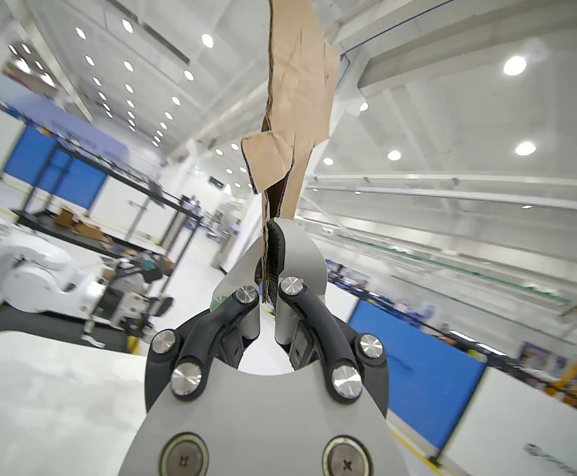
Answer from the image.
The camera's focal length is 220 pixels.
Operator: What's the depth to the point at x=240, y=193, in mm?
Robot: 5603 millimeters
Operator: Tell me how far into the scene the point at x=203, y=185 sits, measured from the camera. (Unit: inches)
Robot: 217.9 inches
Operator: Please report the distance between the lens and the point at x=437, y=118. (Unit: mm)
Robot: 2747 millimeters
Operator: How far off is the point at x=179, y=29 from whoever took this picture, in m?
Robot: 3.139 meters
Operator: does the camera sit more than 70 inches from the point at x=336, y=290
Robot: yes
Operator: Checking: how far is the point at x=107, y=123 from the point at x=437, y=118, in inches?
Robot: 281.6 inches
